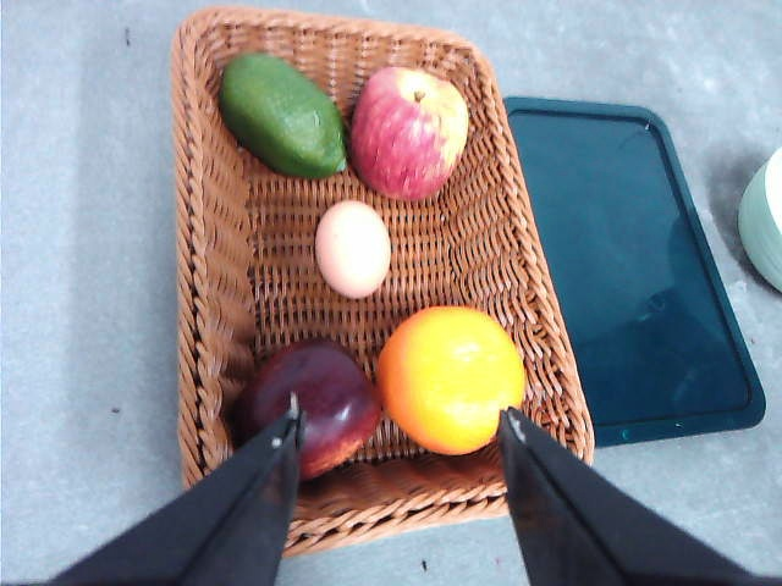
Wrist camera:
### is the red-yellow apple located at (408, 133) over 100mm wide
no

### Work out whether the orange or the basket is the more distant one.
the basket

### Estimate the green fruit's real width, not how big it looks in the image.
54mm

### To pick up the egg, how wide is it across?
42mm

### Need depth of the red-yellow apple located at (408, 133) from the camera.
314mm

